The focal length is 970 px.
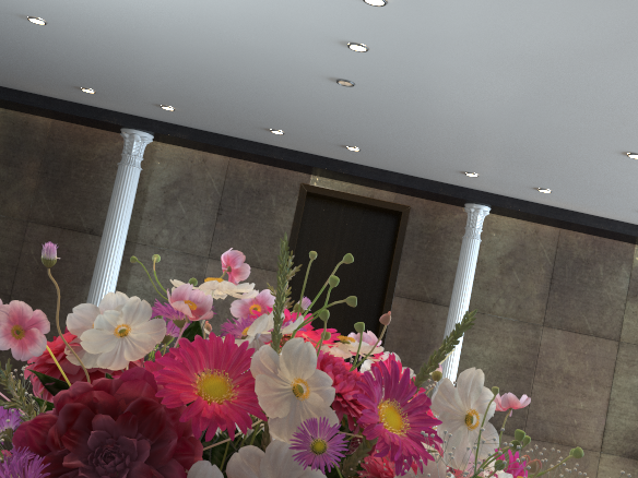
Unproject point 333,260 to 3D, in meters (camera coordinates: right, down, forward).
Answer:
(0.13, 0.19, 8.68)

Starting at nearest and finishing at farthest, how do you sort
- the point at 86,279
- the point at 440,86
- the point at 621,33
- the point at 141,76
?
the point at 621,33 < the point at 440,86 < the point at 141,76 < the point at 86,279

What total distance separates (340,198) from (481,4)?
14.5 ft

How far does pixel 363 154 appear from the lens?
25.2 ft

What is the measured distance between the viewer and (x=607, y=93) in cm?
495

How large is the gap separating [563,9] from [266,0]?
1.45 m

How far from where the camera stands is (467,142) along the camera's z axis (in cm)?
660

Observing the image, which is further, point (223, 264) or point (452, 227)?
point (452, 227)

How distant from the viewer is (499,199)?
816 centimetres

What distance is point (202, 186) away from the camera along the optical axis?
8.45 meters

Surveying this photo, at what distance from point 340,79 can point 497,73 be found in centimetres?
108

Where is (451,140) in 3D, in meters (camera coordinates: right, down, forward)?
(0.91, -0.68, 6.63)

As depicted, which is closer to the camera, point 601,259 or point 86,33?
point 86,33

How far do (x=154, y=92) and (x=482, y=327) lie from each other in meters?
3.49

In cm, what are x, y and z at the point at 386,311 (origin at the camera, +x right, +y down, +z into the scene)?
(59, 64, 843)

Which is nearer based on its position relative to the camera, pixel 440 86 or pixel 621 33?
pixel 621 33

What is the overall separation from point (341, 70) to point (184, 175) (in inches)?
125

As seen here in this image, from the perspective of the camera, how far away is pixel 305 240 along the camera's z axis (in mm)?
8687

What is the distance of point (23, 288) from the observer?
826 cm

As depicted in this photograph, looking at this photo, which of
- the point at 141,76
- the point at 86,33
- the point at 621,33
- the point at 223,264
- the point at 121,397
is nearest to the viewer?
the point at 121,397

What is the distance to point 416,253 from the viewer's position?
27.9ft

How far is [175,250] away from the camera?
27.5 ft

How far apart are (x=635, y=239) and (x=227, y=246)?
3559mm
